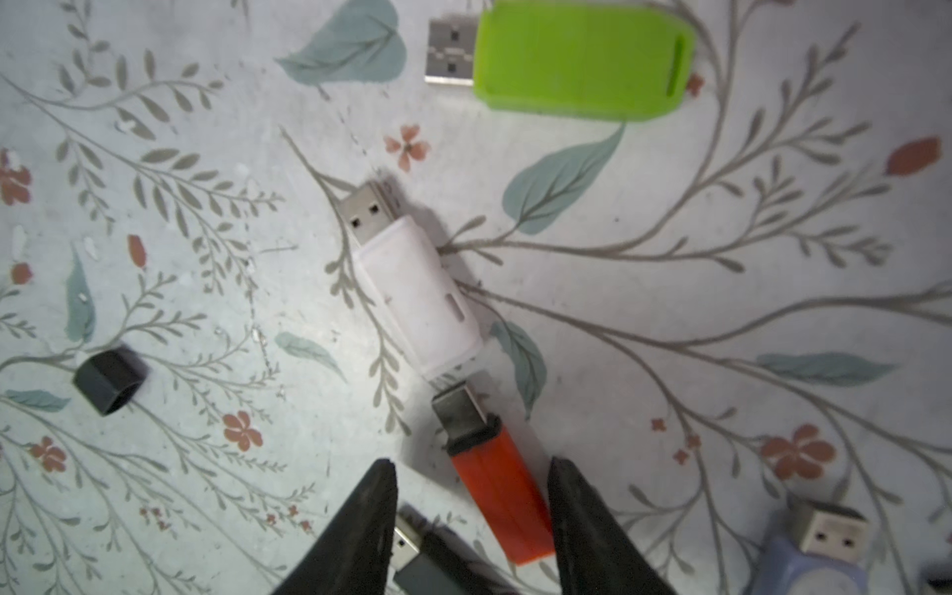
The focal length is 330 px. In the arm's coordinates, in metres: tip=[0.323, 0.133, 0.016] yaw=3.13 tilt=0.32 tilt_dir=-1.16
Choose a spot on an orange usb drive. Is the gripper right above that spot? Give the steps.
Orange usb drive: at (497, 497)
Spot straight below the gripper: (474, 481)
Offset right in the picture ≈ 0.006 m
Offset up in the picture ≈ -0.003 m
Picture right, in the arm's axes = (cos(yaw), sin(yaw)) = (cos(3.13), sin(3.13)) = (-1.000, 0.012)
Picture up, in the arm's axes = (-sin(yaw), cos(yaw)) = (-0.012, -1.000)
Move = offset right × picture right + offset up × picture up = 0.006 × (-1.000, 0.012) + (-0.003) × (-0.012, -1.000) = (-0.006, 0.003) m
Target = tip + move = (0.323, 0.133) + (-0.006, 0.003) = (0.317, 0.136) m
Distance to move = √((-0.006)² + 0.003²) = 0.007 m
Lined up (within 0.02 m)? 0.007 < 0.02, so yes
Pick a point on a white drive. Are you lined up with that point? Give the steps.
White drive: at (417, 294)
Spot straight below the gripper: (474, 481)
Offset right in the picture ≈ -0.015 m
Offset up in the picture ≈ 0.051 m
Picture right, in the arm's axes = (cos(yaw), sin(yaw)) = (cos(3.13), sin(3.13)) = (-1.000, 0.012)
Picture up, in the arm's axes = (-sin(yaw), cos(yaw)) = (-0.012, -1.000)
Move = offset right × picture right + offset up × picture up = -0.015 × (-1.000, 0.012) + 0.051 × (-0.012, -1.000) = (0.014, -0.051) m
Target = tip + move = (0.323, 0.133) + (0.014, -0.051) = (0.337, 0.082) m
Distance to move = √(0.014² + (-0.051)²) = 0.053 m
Lined up (within 0.02 m)? 0.053 ≥ 0.02, so no
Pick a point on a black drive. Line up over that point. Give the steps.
Black drive: at (428, 562)
Spot straight below the gripper: (474, 481)
Offset right in the picture ≈ -0.015 m
Offset up in the picture ≈ -0.029 m
Picture right, in the arm's axes = (cos(yaw), sin(yaw)) = (cos(3.13), sin(3.13)) = (-1.000, 0.012)
Picture up, in the arm's axes = (-sin(yaw), cos(yaw)) = (-0.012, -1.000)
Move = offset right × picture right + offset up × picture up = -0.015 × (-1.000, 0.012) + (-0.029) × (-0.012, -1.000) = (0.015, 0.029) m
Target = tip + move = (0.323, 0.133) + (0.015, 0.029) = (0.338, 0.162) m
Distance to move = √(0.015² + 0.029²) = 0.033 m
Already lined up (within 0.02 m)? 0.033 ≥ 0.02, so no
